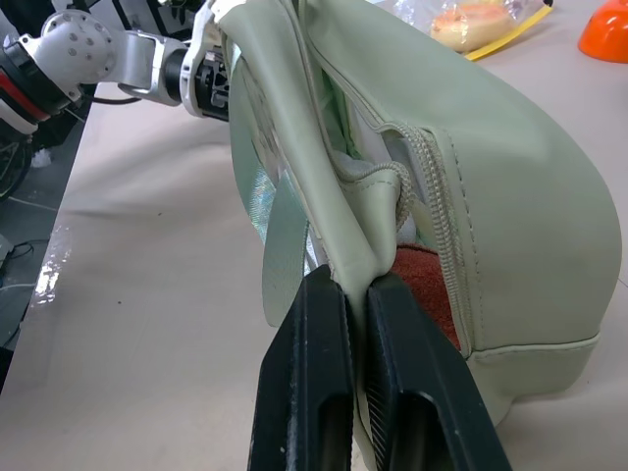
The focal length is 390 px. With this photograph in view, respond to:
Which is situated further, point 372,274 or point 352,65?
point 352,65

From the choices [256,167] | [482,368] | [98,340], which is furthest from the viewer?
[98,340]

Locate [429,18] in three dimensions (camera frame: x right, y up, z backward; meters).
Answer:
(0.146, 0.270, -0.473)

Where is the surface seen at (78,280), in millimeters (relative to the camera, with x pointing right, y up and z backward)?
(-188, -36, -306)

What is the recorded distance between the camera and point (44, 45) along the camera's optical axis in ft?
0.99

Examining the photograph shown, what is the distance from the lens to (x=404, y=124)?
0.10 m

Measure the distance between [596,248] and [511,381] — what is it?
0.06 m

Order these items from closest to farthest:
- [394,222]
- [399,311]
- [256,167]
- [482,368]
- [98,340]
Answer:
[399,311] < [394,222] < [482,368] < [256,167] < [98,340]

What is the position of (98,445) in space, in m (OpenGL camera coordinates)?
(-0.118, -0.116, -0.208)

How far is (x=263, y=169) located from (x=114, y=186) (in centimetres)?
28.4

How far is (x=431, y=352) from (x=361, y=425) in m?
0.02

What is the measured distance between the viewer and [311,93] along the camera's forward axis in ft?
0.35

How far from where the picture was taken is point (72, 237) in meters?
0.35

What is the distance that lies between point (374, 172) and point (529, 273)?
53 millimetres

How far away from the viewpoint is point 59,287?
0.30m

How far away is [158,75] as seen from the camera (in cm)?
34.9

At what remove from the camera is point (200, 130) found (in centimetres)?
44.2

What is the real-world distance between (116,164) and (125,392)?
285mm

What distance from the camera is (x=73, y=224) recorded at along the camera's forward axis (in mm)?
360

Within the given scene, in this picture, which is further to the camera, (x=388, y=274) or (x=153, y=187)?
(x=153, y=187)

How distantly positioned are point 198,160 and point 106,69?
114 millimetres

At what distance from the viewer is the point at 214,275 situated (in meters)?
0.28
